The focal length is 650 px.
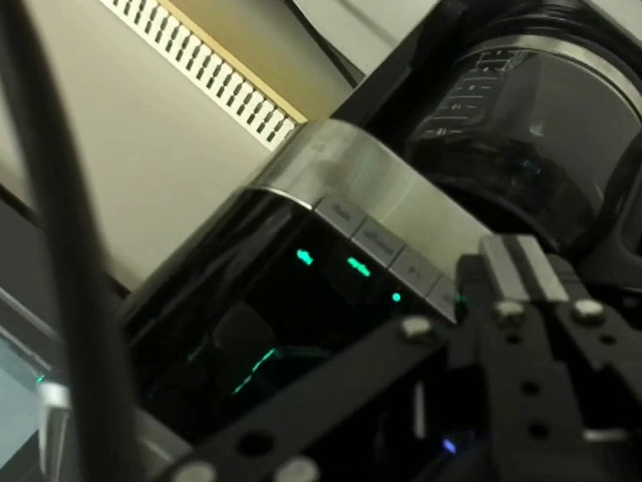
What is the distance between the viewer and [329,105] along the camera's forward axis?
64.6 centimetres

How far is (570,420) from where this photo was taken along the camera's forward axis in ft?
0.289

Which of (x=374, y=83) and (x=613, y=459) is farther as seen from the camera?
(x=374, y=83)

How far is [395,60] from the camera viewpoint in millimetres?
363

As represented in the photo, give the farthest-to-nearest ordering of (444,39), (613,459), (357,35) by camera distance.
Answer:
(357,35) → (444,39) → (613,459)

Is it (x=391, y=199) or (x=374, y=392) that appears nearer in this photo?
(x=374, y=392)

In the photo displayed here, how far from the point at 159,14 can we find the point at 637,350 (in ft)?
1.987

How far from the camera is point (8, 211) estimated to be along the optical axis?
522mm

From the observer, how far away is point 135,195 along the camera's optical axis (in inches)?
23.94

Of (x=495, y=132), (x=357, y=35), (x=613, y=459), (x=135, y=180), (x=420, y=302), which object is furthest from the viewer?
(x=357, y=35)

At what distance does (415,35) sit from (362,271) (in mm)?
207

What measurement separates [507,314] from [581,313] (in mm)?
15

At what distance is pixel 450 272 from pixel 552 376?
0.126 m

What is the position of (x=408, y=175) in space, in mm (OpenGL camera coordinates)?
(32, 24, -238)

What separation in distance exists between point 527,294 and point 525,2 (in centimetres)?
28.9

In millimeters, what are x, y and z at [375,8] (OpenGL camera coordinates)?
(56, 238, -657)

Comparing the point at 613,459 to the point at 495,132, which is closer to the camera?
the point at 613,459

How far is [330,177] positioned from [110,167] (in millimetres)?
427

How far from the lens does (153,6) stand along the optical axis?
0.627 m

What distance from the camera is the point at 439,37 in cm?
39.0

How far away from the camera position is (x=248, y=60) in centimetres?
62.1

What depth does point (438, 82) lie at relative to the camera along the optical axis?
37.0 cm

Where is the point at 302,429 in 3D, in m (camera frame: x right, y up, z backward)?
(-0.002, -0.027, -0.096)
